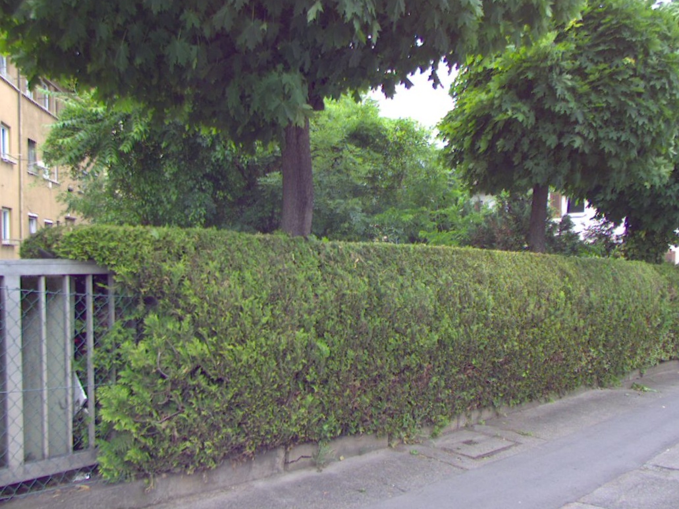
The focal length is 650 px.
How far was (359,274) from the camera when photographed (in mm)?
4891

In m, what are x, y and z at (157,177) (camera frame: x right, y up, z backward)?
(-3.61, 1.47, -12.64)

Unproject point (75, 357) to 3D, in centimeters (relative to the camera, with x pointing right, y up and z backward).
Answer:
(-147, -55, -347)

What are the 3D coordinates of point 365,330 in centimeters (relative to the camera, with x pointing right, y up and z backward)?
(19, -54, -486)

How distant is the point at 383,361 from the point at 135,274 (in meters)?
2.23

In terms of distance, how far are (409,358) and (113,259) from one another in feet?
8.81

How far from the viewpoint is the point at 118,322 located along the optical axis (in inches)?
140

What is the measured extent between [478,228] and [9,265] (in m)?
11.6

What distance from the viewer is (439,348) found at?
562 centimetres

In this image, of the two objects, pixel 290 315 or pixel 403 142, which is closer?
pixel 290 315

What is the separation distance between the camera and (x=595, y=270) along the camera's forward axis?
824 centimetres

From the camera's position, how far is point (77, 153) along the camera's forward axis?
11.6 metres

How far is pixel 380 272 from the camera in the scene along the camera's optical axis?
5.10 meters

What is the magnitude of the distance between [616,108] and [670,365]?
5220mm

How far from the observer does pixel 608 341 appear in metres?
8.60

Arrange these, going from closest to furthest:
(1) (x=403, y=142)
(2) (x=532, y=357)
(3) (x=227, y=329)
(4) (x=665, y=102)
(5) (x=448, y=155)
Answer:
(3) (x=227, y=329), (2) (x=532, y=357), (4) (x=665, y=102), (5) (x=448, y=155), (1) (x=403, y=142)

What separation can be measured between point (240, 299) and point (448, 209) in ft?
29.9

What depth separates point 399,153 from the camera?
42.3 ft

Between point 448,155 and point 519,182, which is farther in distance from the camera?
point 448,155

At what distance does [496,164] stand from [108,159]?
264 inches

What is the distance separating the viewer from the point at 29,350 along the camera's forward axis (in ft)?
10.9

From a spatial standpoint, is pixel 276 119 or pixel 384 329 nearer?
pixel 276 119

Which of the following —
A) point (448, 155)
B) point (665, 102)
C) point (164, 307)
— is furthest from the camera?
point (448, 155)
